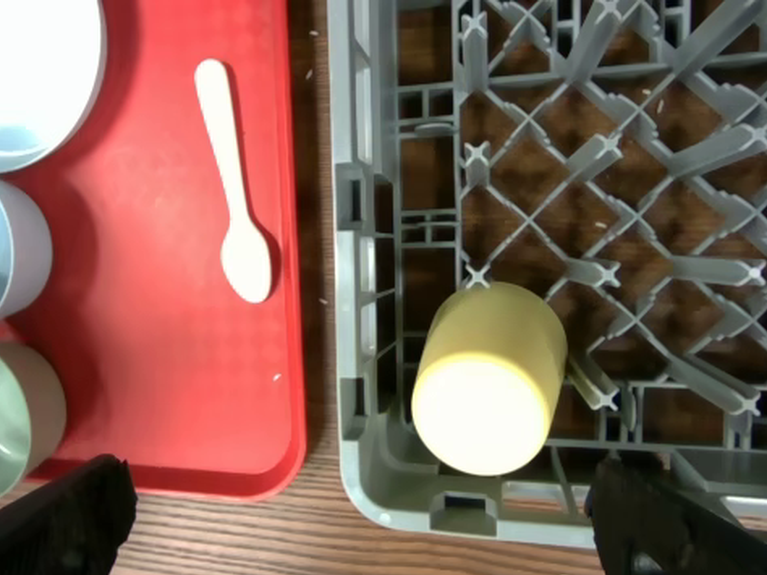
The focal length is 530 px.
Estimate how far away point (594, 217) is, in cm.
29.8
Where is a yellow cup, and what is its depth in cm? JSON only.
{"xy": [489, 378], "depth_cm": 21.2}
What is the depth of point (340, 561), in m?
0.351
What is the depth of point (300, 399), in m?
0.336
